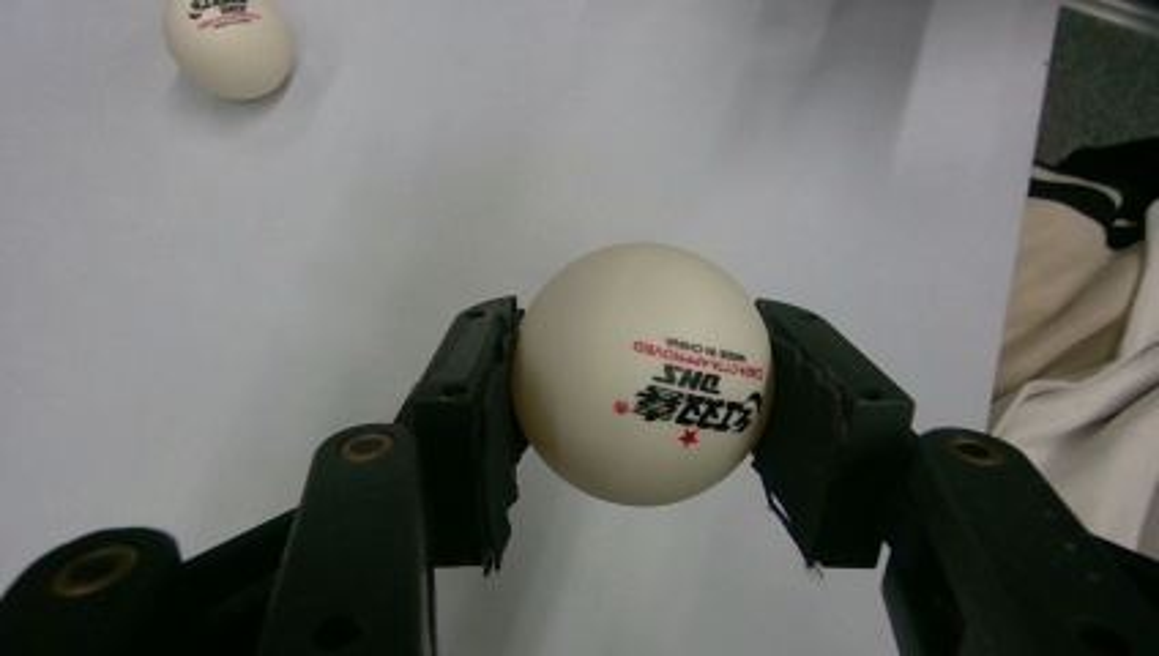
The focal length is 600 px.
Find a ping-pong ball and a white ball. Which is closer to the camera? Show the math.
Ping-pong ball: pixel (641, 373), depth ≈ 6.7 cm
White ball: pixel (228, 34), depth ≈ 19.5 cm
Compare the depths: 6.7 < 19.5
Closer to the camera: ping-pong ball
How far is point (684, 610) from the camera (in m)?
0.189
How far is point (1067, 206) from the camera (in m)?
0.289
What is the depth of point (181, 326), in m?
0.205
